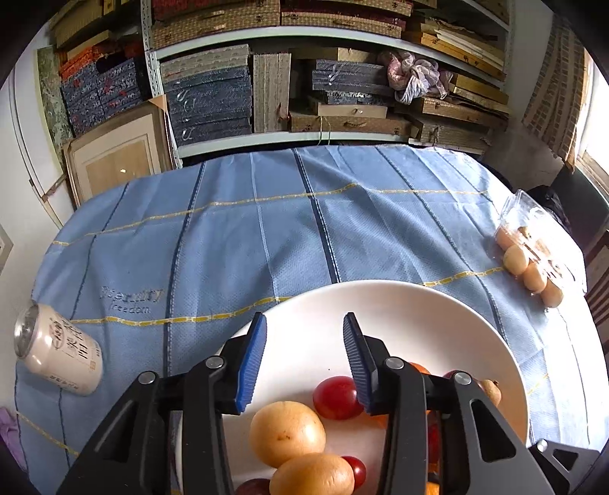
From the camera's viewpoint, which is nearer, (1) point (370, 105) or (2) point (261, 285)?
(2) point (261, 285)

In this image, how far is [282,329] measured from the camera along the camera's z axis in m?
0.153

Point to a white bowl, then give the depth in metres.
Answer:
(418,304), 0.167 metres

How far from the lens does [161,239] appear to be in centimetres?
25.0

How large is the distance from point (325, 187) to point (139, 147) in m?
0.969

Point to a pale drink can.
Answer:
(57, 354)

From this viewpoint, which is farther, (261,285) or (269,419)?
(261,285)

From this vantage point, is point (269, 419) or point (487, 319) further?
point (487, 319)

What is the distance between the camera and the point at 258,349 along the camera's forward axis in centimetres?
9.7

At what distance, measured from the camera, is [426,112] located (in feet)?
2.745

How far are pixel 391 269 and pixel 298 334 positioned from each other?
0.123 meters

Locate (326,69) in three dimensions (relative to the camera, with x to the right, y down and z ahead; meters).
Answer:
(0.094, -0.832, 0.779)

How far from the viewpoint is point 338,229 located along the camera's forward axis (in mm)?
260

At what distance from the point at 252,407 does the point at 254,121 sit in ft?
3.688

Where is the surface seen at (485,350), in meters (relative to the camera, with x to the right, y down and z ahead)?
(0.150, 0.076, 0.141)

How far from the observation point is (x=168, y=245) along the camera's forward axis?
24.4 cm

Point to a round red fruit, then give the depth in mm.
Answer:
(337, 398), 123 mm

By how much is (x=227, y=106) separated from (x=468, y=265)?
1.079 meters

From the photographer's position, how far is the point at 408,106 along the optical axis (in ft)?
2.896

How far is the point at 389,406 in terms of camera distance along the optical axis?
62 millimetres
